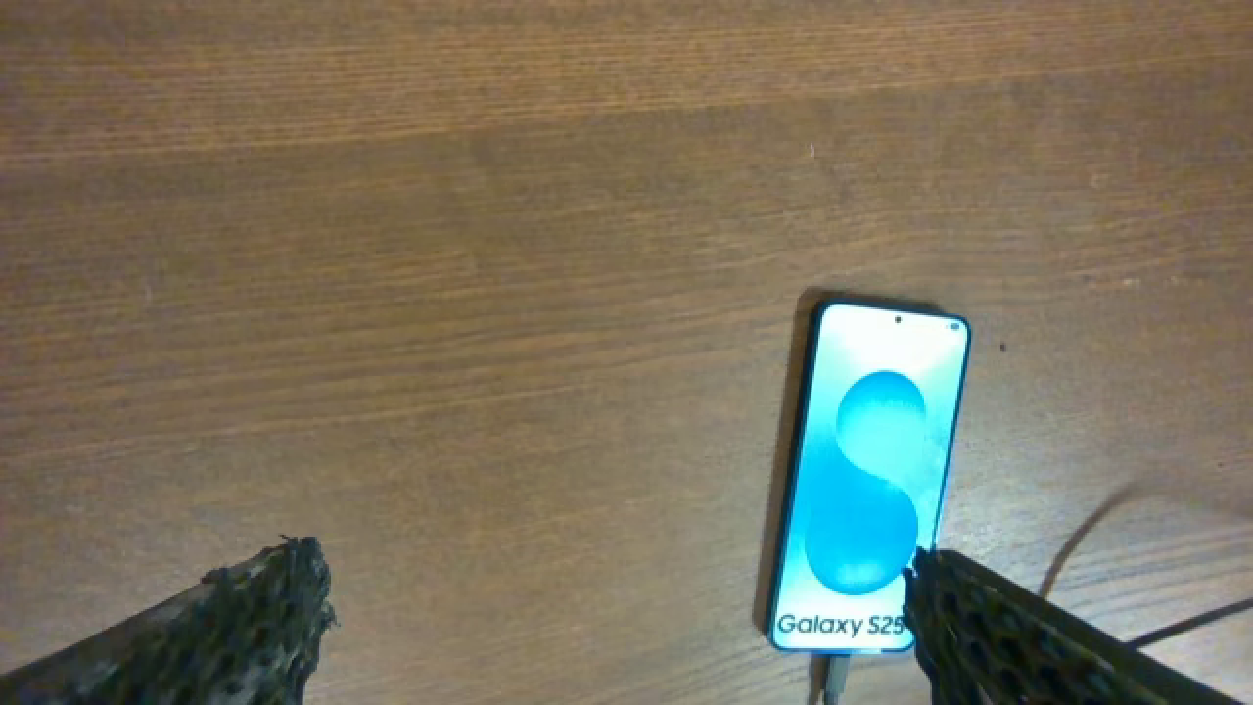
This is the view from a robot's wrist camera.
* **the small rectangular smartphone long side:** 15.8cm
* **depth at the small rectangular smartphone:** 27.9cm
